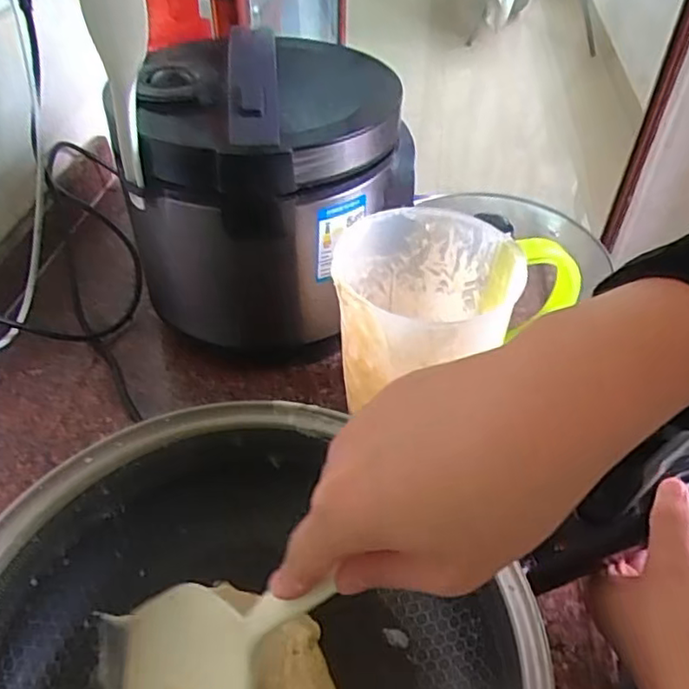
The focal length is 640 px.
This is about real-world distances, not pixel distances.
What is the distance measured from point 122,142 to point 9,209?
0.26 metres

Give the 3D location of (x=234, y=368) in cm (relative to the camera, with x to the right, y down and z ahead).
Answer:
(-9.9, 2.2, 57.6)

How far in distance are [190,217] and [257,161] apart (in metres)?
0.07

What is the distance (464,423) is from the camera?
0.632 feet

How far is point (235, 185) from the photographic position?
426 millimetres

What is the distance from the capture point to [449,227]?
0.47 m

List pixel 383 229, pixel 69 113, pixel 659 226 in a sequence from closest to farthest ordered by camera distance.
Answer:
pixel 383 229, pixel 69 113, pixel 659 226

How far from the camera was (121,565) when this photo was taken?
1.259 ft

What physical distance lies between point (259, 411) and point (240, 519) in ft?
0.26

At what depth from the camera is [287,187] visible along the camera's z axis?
432 mm

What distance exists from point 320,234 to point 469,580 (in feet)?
1.05

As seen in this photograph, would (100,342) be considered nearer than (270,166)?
No

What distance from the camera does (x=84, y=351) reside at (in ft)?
1.91

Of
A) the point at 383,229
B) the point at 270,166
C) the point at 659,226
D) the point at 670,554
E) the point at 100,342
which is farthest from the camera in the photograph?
the point at 659,226

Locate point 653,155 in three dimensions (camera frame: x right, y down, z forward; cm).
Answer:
(76.8, -46.8, 158.2)

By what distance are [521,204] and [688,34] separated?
0.99m

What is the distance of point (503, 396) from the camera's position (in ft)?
0.63

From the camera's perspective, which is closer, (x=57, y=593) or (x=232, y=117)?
(x=57, y=593)

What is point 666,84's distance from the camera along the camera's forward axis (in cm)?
150.8

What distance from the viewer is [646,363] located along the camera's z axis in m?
0.20

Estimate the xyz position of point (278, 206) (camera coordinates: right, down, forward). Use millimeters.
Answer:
(-46, -96, 441)

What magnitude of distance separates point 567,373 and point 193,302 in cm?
37.8

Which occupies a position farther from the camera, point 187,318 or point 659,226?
point 659,226
